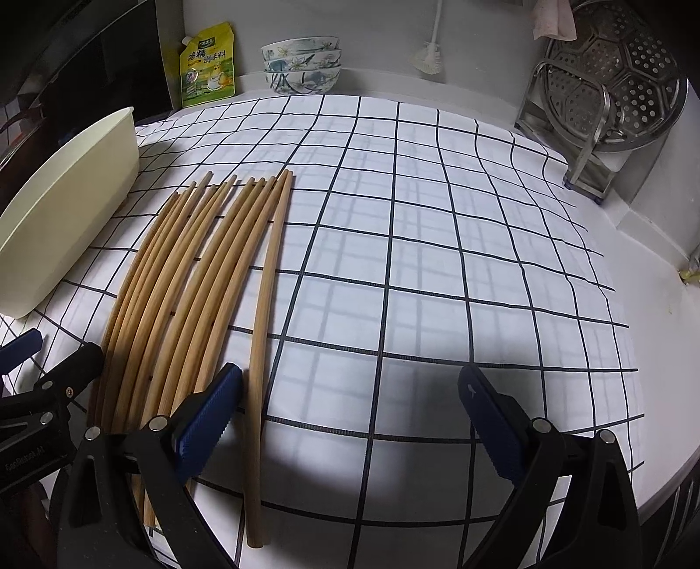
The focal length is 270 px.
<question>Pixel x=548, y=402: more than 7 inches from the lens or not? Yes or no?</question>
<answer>No.</answer>
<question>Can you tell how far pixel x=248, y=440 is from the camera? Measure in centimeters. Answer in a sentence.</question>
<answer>In this image, the depth of pixel x=248, y=440 is roughly 9.5 centimeters.</answer>
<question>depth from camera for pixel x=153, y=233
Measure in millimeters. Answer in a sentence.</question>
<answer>From the lens, pixel x=153, y=233 is about 154 millimeters away.</answer>
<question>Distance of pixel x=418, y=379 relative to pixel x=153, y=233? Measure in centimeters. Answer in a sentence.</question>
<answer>The actual distance between pixel x=153, y=233 and pixel x=418, y=379 is close to 19.9 centimeters.</answer>
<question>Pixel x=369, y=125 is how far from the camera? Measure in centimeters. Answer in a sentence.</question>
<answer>The distance from the camera to pixel x=369, y=125 is 25.9 centimeters.</answer>
